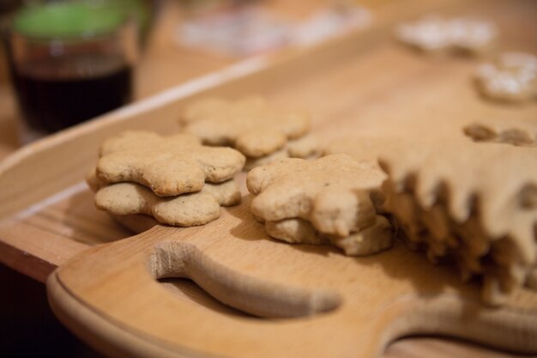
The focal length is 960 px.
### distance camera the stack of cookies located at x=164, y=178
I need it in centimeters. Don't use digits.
thirty-eight centimetres

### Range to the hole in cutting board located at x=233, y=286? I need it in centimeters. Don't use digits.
thirty-five centimetres

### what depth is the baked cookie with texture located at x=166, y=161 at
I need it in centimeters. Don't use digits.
thirty-nine centimetres

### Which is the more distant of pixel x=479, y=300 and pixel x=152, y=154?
pixel x=152, y=154

